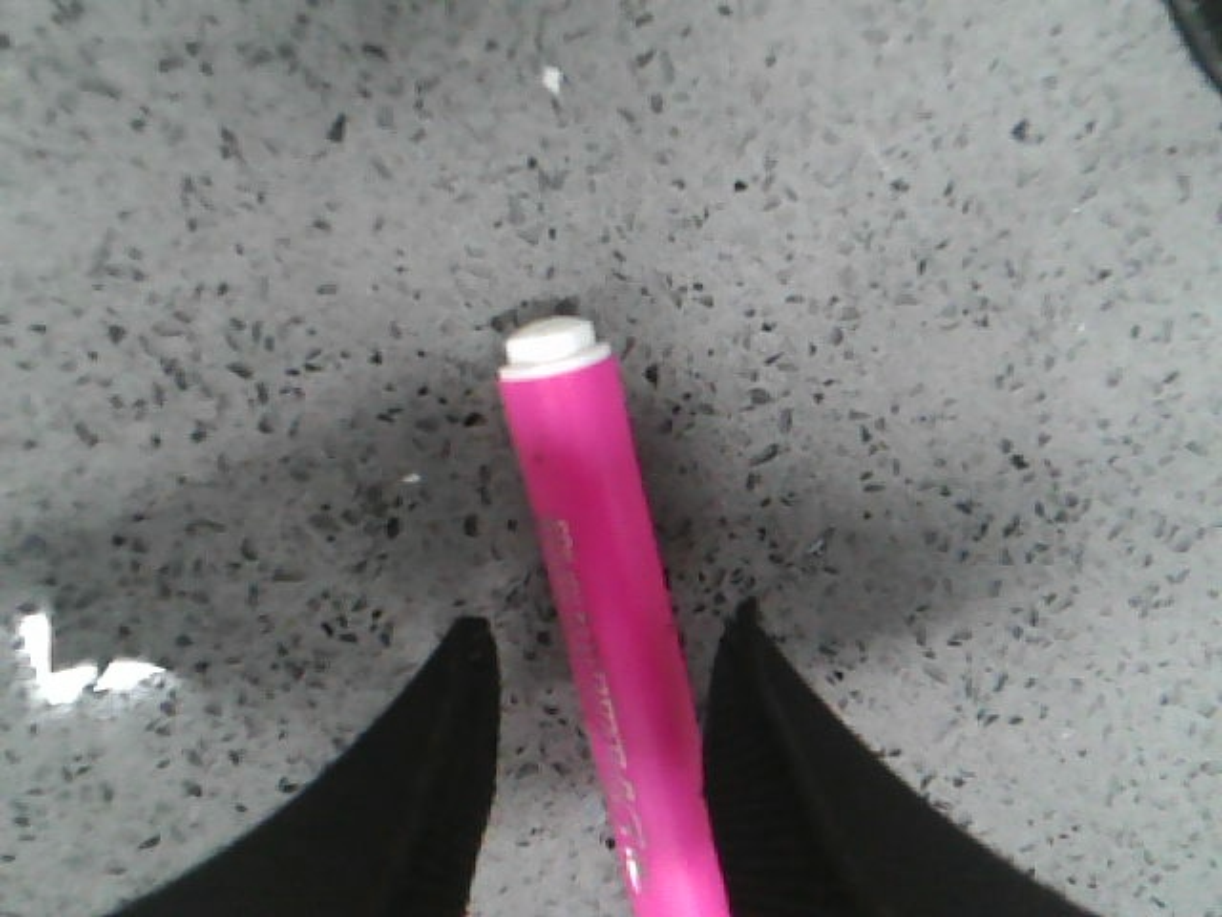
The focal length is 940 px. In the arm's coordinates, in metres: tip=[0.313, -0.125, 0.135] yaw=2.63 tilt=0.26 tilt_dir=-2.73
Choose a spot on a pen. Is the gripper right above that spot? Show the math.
Pen: at (583, 554)
Where the gripper would land: (596, 658)
Error right in the image ≈ -0.002 m
Error up in the image ≈ 0.015 m
Image right, in the arm's axes = (cos(yaw), sin(yaw)) = (cos(2.63), sin(2.63)) = (-0.872, 0.490)
Image up, in the arm's axes = (-sin(yaw), cos(yaw)) = (-0.490, -0.872)
Move = error right × image right + error up × image up = -0.002 × (-0.872, 0.490) + 0.015 × (-0.490, -0.872) = (-0.006, -0.014) m
New position = tip + move = (0.313, -0.125) + (-0.006, -0.014) = (0.307, -0.139) m
Length of the move = √((-0.006)² + (-0.014)²) = 0.015 m
Lined up (within 0.02 m)? 0.015 < 0.02, so yes
